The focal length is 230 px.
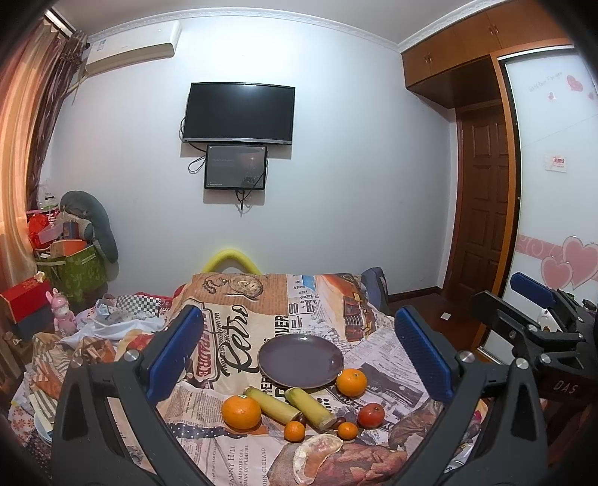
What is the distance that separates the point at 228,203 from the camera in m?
1.47

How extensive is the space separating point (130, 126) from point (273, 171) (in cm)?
112.7

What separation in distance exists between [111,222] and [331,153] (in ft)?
5.54

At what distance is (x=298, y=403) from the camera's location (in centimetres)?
33.3

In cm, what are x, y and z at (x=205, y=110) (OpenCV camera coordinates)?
(-60.6, -83.9, 122.4)

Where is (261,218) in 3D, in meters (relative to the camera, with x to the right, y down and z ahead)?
(-0.263, -0.152, 1.549)

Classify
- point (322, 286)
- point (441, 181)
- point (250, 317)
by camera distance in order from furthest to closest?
point (441, 181), point (322, 286), point (250, 317)

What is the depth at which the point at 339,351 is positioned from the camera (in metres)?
0.50

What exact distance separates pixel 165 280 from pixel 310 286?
1168 mm

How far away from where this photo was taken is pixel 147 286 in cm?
140.6

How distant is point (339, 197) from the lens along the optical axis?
167.0cm

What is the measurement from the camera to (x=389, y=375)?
17.01 inches

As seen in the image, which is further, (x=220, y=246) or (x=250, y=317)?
(x=220, y=246)

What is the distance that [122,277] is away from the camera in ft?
4.38

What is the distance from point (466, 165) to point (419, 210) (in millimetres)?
718

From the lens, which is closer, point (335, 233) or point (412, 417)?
point (412, 417)

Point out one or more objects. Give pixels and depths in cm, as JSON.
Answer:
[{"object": "empty purple plate", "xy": [301, 360], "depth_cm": 48.2}, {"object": "large orange", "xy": [241, 412], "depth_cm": 27.9}]

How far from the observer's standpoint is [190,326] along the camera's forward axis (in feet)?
0.32
